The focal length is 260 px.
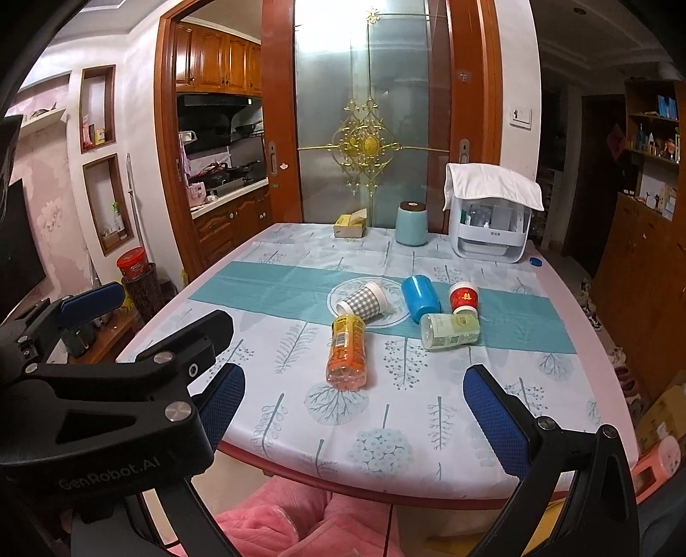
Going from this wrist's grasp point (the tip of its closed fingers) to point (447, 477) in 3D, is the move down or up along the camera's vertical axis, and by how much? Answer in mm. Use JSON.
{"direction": "down", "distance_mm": 225}

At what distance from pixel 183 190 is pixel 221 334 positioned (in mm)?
1750

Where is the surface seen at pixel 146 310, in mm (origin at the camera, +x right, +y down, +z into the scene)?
(-1408, 120, 1381)

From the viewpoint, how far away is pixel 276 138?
1.019 m

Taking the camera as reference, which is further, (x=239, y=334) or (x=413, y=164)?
(x=413, y=164)

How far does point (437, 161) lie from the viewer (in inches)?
37.83

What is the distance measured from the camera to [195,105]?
145.3cm

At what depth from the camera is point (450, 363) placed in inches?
18.59

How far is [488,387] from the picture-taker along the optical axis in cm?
9.0

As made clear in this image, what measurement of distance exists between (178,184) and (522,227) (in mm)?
1838

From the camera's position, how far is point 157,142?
1074mm

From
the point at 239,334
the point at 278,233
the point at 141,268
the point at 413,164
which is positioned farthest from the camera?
the point at 141,268

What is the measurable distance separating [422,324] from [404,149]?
80.3cm

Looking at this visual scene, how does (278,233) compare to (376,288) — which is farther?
(278,233)

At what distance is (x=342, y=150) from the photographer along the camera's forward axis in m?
1.017

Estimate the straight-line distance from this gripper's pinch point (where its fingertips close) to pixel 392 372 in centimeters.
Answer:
35.6

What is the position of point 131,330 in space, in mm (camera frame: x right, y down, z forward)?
(-1615, 278, 1392)

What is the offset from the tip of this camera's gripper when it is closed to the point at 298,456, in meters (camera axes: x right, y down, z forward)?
(-0.081, 0.205, 0.198)

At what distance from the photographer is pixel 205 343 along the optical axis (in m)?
0.093

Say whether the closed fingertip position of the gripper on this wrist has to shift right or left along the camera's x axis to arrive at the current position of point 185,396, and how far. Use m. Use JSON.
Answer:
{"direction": "left", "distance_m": 0.051}

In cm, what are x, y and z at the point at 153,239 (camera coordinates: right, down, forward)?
(-144.8, -38.6, 147.2)

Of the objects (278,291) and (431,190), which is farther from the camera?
(431,190)

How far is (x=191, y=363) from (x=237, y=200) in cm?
232.0

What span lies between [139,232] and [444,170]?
1.965m

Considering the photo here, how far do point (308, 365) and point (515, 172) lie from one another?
882mm

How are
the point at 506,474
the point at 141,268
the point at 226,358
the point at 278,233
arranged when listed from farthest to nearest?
the point at 141,268, the point at 278,233, the point at 226,358, the point at 506,474

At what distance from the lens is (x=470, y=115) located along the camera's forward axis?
78.0 cm
